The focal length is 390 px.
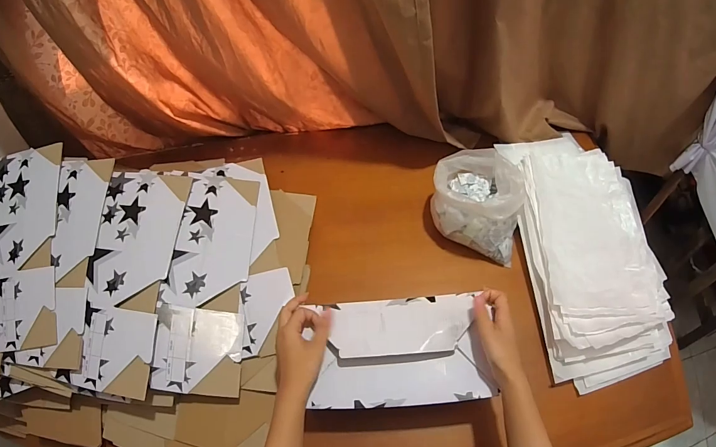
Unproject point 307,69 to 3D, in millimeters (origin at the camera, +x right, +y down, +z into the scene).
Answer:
(-105, -311, 736)

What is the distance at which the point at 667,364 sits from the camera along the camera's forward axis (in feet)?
1.661

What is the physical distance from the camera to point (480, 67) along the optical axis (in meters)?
0.666

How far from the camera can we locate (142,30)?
61.0cm

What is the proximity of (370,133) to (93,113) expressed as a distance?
696mm

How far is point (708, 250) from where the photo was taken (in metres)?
1.016

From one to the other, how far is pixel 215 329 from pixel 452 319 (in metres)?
0.368

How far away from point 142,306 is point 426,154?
63.3 cm

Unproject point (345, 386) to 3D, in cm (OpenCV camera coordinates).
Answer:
(-1.8, 21.4, 47.6)

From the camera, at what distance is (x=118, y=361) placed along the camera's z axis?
481mm

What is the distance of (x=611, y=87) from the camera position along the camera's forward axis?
27.40 inches

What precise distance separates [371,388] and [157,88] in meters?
0.666

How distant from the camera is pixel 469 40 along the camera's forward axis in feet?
2.107

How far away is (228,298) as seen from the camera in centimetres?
61.2

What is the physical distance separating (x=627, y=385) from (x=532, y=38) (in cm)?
68.8

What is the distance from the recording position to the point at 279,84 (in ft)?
2.279

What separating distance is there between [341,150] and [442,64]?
0.950 feet

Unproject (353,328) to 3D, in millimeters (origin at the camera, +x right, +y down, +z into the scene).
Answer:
(-7, 136, 492)
